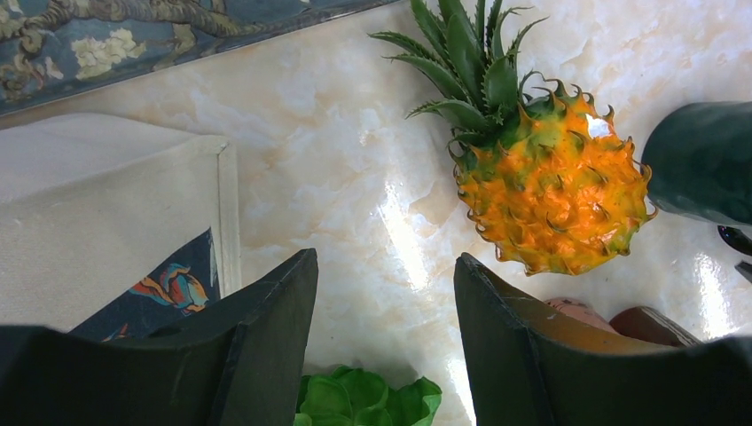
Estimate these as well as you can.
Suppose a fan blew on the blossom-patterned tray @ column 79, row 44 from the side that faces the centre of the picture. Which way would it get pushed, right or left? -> left
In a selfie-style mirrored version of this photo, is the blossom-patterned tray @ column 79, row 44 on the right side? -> yes
